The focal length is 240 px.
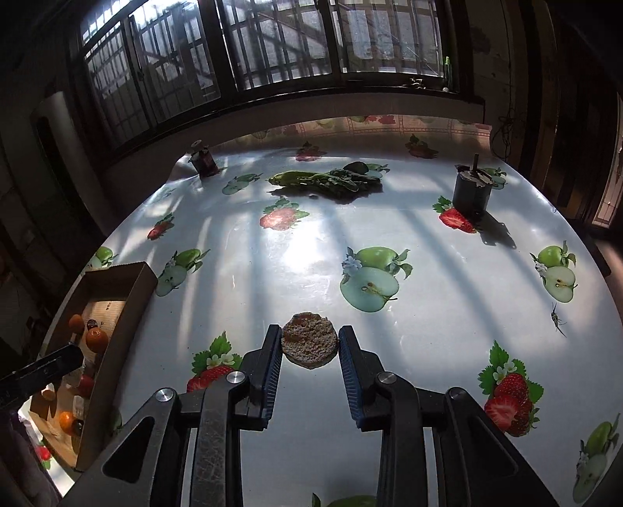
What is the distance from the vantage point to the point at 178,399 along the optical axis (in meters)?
0.063

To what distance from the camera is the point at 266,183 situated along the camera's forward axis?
43.8 cm

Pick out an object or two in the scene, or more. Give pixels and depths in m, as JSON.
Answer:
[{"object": "round brownish slice", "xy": [310, 343], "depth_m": 0.111}, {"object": "small dark jar", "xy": [205, 161], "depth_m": 0.545}, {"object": "stem", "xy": [475, 162], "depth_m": 0.251}, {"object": "table", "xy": [448, 312], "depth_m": 0.195}]

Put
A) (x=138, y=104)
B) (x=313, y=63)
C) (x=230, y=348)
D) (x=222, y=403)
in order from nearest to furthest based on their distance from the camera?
(x=222, y=403)
(x=230, y=348)
(x=313, y=63)
(x=138, y=104)

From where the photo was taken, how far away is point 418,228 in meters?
0.281

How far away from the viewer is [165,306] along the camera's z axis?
0.855 ft

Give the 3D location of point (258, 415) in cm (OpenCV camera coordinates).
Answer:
(-1.5, 4.4, 6.2)

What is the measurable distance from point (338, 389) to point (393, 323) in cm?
7.7

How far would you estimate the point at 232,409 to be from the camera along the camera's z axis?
2.41 inches

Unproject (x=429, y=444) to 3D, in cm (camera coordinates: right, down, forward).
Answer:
(8.8, 12.5, 12.1)

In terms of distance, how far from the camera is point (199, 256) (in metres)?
0.315

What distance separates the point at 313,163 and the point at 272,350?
17.90 inches

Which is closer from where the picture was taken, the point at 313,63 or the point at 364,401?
the point at 364,401

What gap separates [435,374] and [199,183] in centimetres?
60.6

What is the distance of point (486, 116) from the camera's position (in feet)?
2.568

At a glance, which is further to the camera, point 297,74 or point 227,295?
point 297,74

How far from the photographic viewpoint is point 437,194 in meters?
0.331

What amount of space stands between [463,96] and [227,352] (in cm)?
135.3
